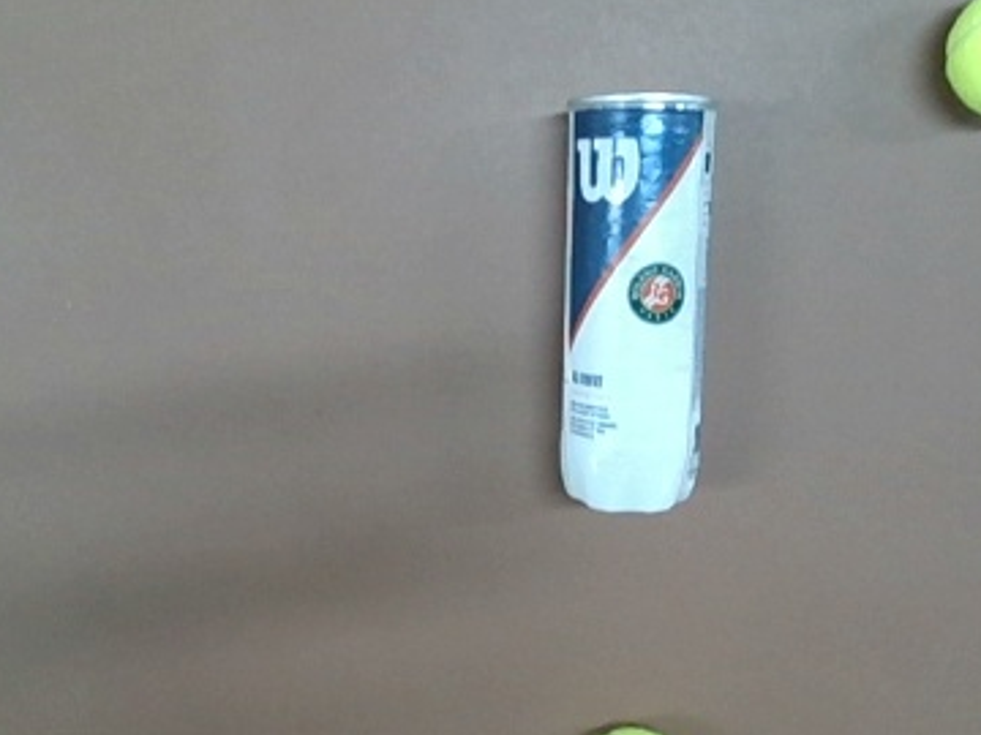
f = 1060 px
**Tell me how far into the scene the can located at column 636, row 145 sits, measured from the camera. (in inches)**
19.8 in or so.

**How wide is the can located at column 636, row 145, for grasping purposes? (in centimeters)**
I'd say 6.9 cm.

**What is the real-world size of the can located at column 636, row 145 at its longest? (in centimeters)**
Best guess, 20.9 cm.

